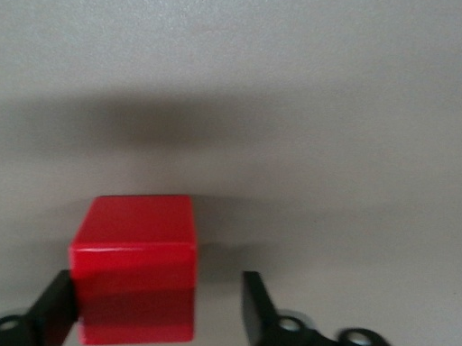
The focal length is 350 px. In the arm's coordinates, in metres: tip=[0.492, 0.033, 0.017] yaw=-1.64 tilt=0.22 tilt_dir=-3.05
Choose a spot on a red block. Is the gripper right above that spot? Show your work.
Red block: pixel (134, 271)
Going straight down, the gripper lands at: (160, 284)
Error right in the image ~ -0.008 m
Error up in the image ~ 0.024 m
Image right, in the arm's axes = (cos(yaw), sin(yaw)) = (cos(-1.64), sin(-1.64)) = (-0.069, -0.998)
Image up, in the arm's axes = (-sin(yaw), cos(yaw)) = (0.998, -0.069)
Move = error right * image right + error up * image up = -0.008 * (-0.069, -0.998) + 0.024 * (0.998, -0.069) = (0.025, 0.006) m
Target = tip + move = (0.492, 0.033) + (0.025, 0.006) = (0.517, 0.039) m
Distance to move = sqrt(0.025**2 + 0.006**2) = 0.026 m
Lined up (within 0.02 m)? 0.026 >= 0.02, so no
